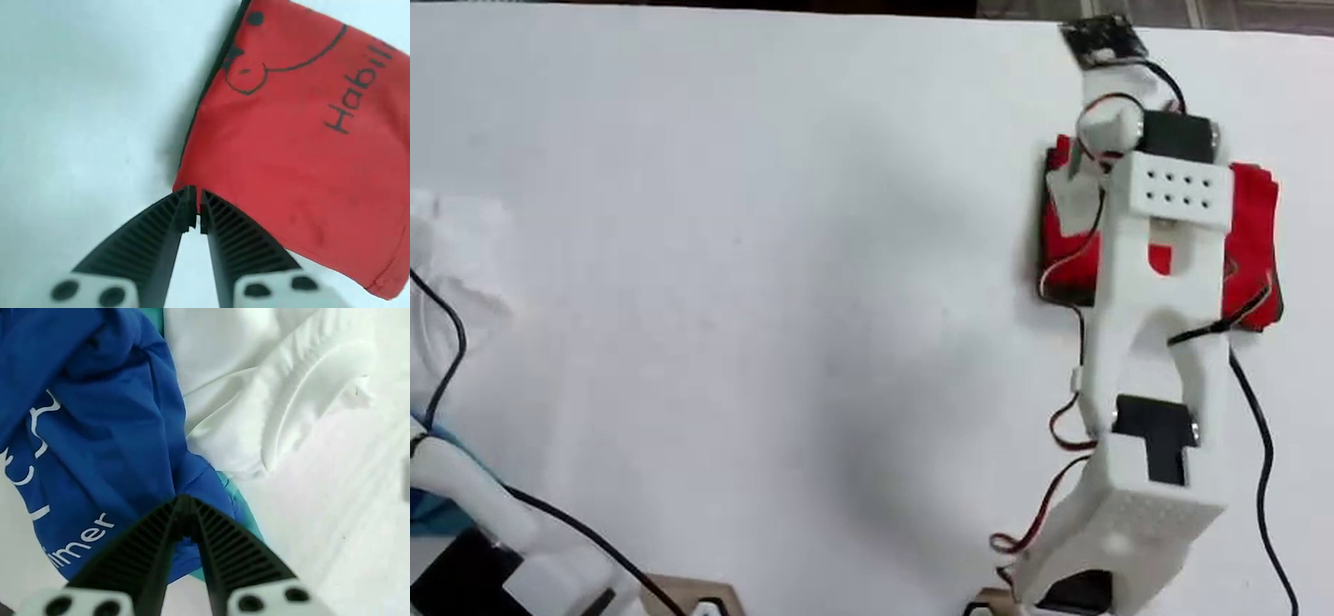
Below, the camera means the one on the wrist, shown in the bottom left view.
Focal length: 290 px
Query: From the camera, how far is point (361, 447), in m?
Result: Roughly 0.194 meters from the viewpoint.
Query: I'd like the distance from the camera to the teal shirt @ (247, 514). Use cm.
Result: 20.5 centimeters from the camera.
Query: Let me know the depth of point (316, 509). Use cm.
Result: 20.2 centimeters from the camera.
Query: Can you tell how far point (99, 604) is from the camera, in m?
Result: Maybe 0.072 meters.
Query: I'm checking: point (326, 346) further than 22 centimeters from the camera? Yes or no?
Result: No.
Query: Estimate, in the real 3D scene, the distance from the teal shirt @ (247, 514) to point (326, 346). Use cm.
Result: It comes to 11.8 centimeters.
